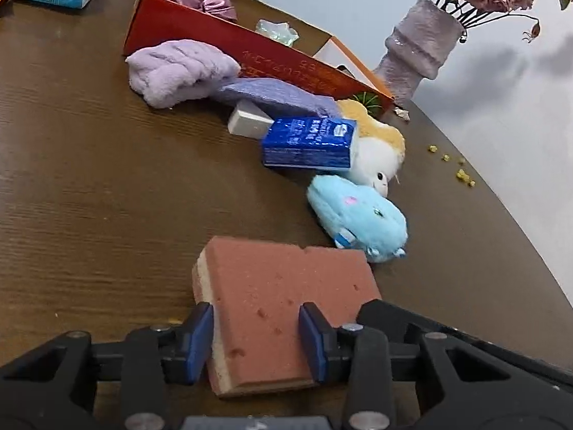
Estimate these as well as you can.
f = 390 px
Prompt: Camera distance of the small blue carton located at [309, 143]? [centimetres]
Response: 30.4 centimetres.

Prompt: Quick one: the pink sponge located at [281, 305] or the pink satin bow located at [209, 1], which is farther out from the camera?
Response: The pink satin bow.

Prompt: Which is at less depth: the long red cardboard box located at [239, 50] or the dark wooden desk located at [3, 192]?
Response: The dark wooden desk.

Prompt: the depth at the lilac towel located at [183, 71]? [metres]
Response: 0.298 metres.

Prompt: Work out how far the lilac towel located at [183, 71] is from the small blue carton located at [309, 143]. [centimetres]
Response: 12.0 centimetres.

